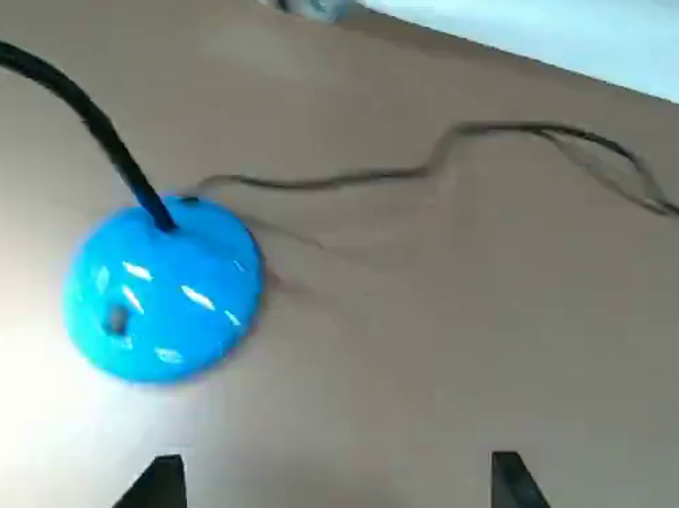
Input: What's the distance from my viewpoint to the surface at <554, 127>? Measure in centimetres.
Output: 40.6 centimetres
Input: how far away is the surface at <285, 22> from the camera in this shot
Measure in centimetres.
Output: 47.3 centimetres
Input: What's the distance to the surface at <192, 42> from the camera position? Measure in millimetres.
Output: 475 millimetres
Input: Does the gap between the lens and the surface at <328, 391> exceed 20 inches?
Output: Nope
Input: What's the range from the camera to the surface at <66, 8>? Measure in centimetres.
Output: 50.6 centimetres
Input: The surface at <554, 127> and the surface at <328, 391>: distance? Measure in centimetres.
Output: 27.0 centimetres
